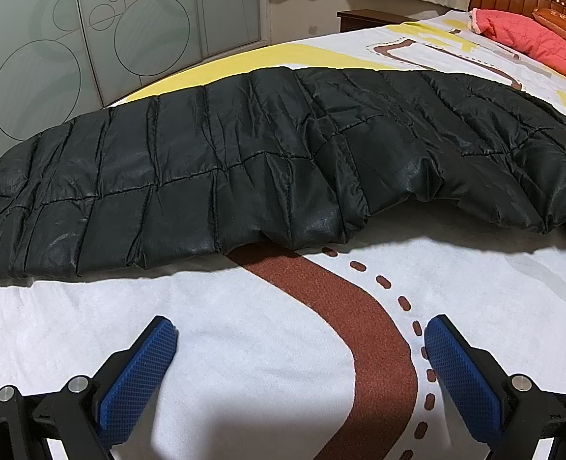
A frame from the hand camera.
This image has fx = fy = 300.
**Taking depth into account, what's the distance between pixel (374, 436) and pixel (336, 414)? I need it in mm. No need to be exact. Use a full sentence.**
The segment joining pixel (374, 436) and pixel (336, 414) has a length of 15 mm.

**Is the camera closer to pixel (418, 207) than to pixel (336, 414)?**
No

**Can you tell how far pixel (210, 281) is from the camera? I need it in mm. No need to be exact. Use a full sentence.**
Relative to the camera, pixel (210, 281) sits at a depth of 116 mm.

